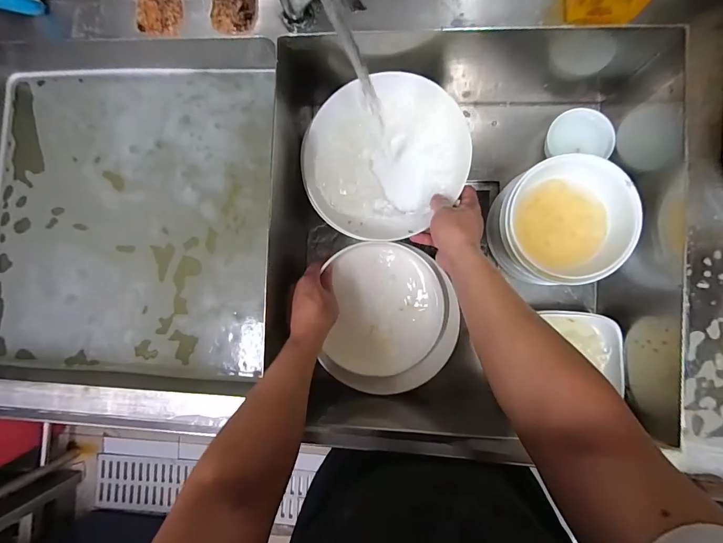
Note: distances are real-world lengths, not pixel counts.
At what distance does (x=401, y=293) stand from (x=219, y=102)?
44.5cm

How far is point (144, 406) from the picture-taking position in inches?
20.75

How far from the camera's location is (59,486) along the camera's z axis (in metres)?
1.361

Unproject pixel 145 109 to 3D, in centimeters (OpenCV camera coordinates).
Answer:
(-36.3, -27.2, 61.7)

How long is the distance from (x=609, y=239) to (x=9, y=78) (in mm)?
1046

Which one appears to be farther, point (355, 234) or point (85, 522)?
point (85, 522)

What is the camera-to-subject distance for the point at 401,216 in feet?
1.920

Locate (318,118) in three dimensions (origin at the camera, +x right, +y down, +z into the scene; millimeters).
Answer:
(-70, -247, 595)

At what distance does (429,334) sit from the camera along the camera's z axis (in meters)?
0.627

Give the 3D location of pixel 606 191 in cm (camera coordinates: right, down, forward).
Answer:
(36.2, -11.8, 54.3)

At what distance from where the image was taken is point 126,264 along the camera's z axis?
61.7cm

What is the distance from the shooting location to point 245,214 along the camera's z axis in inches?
23.59

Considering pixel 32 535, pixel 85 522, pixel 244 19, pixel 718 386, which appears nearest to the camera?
pixel 718 386

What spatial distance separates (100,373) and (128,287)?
0.157 metres

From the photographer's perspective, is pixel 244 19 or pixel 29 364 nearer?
pixel 244 19

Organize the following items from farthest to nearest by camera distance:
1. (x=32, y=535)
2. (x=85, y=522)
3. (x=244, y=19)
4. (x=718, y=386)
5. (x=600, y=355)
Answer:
(x=85, y=522) > (x=32, y=535) > (x=600, y=355) > (x=244, y=19) > (x=718, y=386)

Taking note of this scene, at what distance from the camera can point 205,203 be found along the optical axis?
605mm

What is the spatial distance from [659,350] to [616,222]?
0.612 ft

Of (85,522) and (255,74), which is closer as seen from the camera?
(255,74)

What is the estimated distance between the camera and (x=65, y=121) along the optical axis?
634 mm

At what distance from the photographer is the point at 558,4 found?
1.618 feet

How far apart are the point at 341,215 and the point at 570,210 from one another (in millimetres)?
361

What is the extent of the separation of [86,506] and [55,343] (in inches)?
50.55
